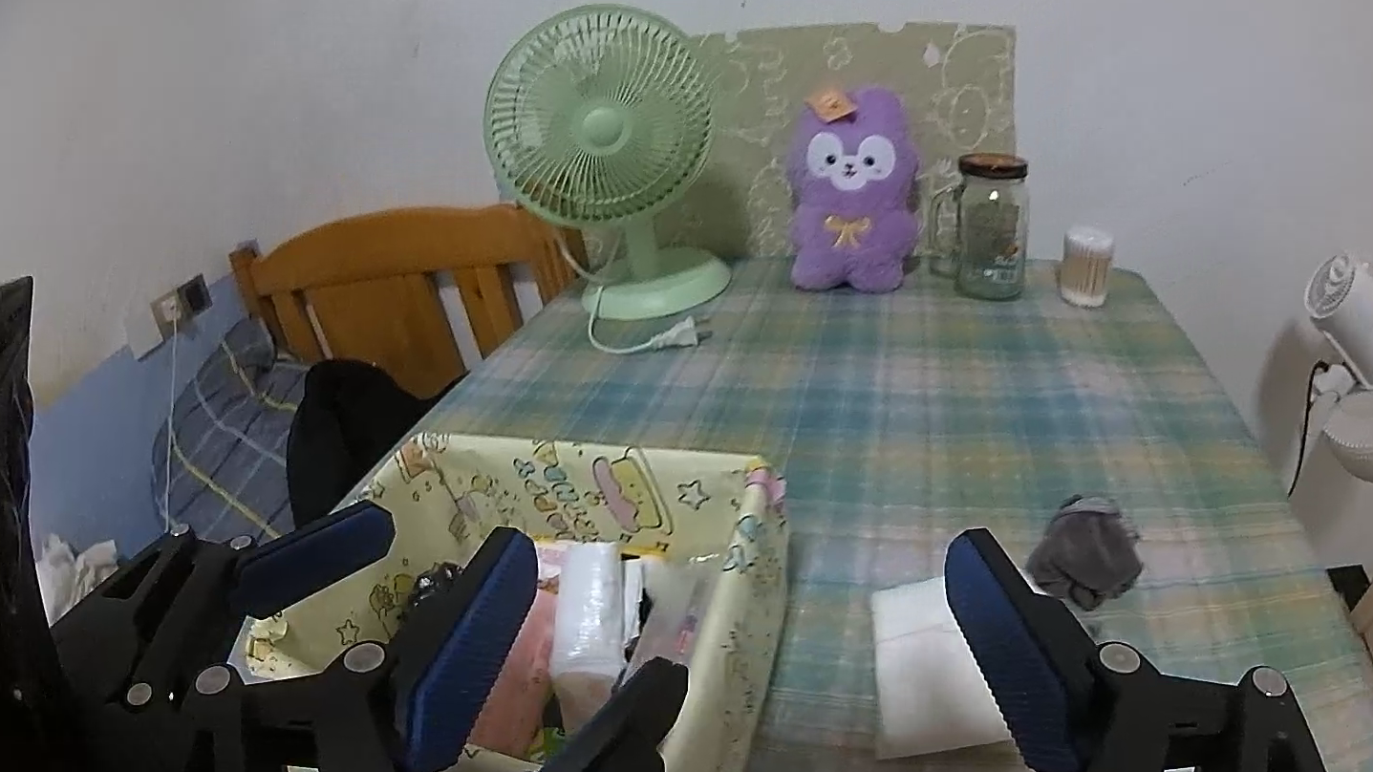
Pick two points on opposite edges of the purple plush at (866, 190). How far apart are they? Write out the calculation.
Physical size ≈ 12.3 cm
Opposite edges: (793, 190), (910, 190)
Size in the image = 910 - 793 = 117 px
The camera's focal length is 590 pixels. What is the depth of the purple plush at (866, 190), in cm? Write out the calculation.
Distance from the camera = focal length * physical size / size in the image = 590 * 12.3 / 117 = 62.0 cm
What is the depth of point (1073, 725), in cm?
6.2
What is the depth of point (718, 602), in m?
0.18
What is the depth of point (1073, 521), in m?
0.26
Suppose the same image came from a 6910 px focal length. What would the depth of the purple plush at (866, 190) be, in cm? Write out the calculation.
Distance from the camera = focal length * physical size / size in the image = 6910 * 12.3 / 117 = 726.4 cm
